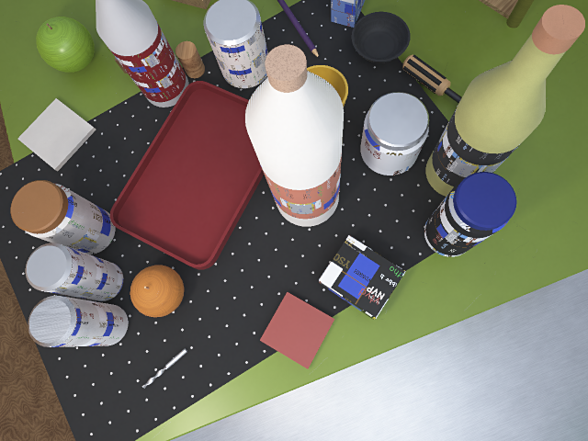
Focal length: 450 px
How far apart, point to point, are the bowl @ column 380, row 37 and the tile @ column 297, row 330, in inches? Digits only.
17.5
Let me know the depth of the box @ column 361, row 277. In inches, please. Digits only.
22.1
Answer this for the image: the tile @ column 297, row 330 closer to the camera than the bowl @ column 380, row 37?
yep
is the surface at column 477, row 358 behind the jar @ column 470, row 213 depth-wise
yep
Is the surface at column 393, row 163 more than 13 in from where the picture was taken?
yep
Are the camera and the surface at column 89, row 190 separated by more than 10 in?
yep
Which lies at a shorter distance from the camera: the surface at column 374, row 132 or the surface at column 571, row 96?
surface at column 374, row 132
